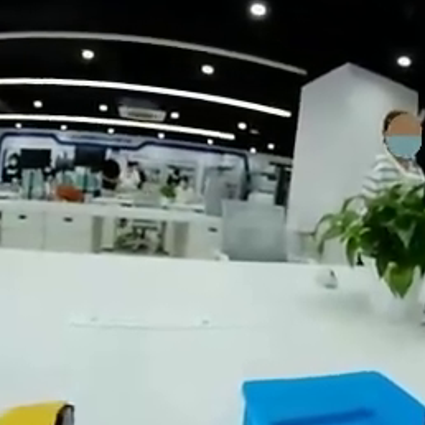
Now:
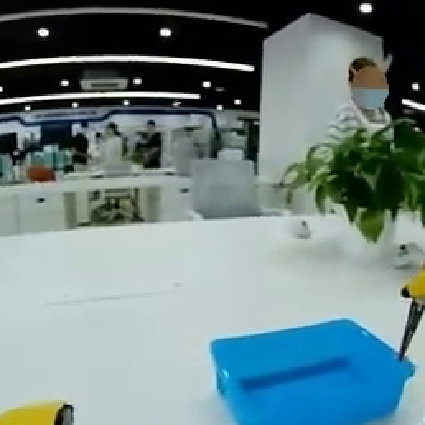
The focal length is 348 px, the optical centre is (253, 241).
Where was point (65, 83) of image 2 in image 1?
[103, 107]
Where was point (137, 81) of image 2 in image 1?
[174, 115]
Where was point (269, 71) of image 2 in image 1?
[305, 118]
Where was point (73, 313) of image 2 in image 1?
[98, 337]
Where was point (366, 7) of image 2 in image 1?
[404, 60]
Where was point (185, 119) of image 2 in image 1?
[218, 158]
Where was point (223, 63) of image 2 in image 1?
[260, 106]
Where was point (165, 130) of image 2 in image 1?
[197, 167]
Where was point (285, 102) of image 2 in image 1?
[319, 150]
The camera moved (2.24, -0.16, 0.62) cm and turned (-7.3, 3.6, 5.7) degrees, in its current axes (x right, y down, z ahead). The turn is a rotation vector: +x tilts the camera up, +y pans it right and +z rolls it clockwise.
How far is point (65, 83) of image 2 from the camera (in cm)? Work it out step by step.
Match in image 1: (103, 107)
Lens distortion: too large to triangulate
Depth by eye: about 454.9 cm
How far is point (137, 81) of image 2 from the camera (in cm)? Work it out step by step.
Match in image 1: (174, 115)
Lens distortion: too large to triangulate
Depth by eye: about 466.8 cm
